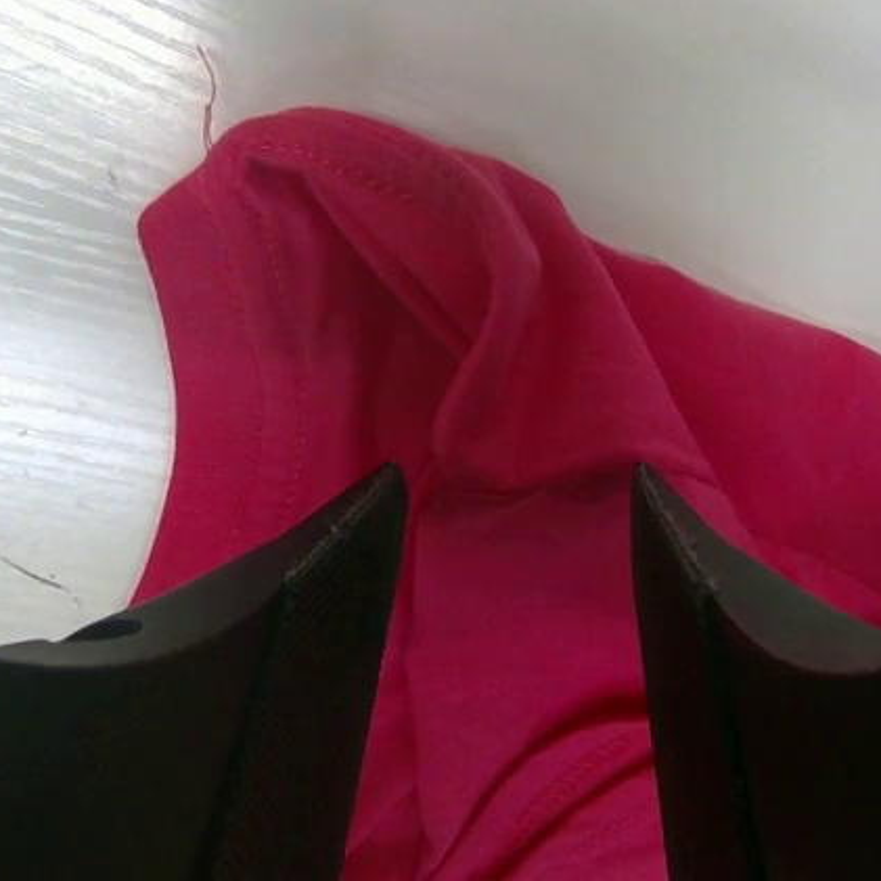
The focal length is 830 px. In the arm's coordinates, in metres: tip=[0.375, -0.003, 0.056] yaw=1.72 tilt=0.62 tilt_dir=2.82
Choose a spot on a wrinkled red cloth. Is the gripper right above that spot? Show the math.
Wrinkled red cloth: pixel (381, 296)
Going straight down, the gripper lands at: (477, 422)
Gap right in the image ≈ -0.018 m
Gap up in the image ≈ 0.026 m
Image right, in the arm's axes = (cos(yaw), sin(yaw)) = (cos(1.72), sin(1.72)) = (-0.149, 0.989)
Image up, in the arm's axes = (-sin(yaw), cos(yaw)) = (-0.989, -0.149)
Move = gap right * image right + gap up * image up = -0.018 * (-0.149, 0.989) + 0.026 * (-0.989, -0.149) = (-0.023, -0.022) m
Goal = tip + move = (0.375, -0.003) + (-0.023, -0.022) = (0.352, -0.025) m
Distance to move = sqrt((-0.023)^2 + (-0.022)^2) = 0.032 m
Lined up (within 0.02 m)? 0.032 >= 0.02, so no
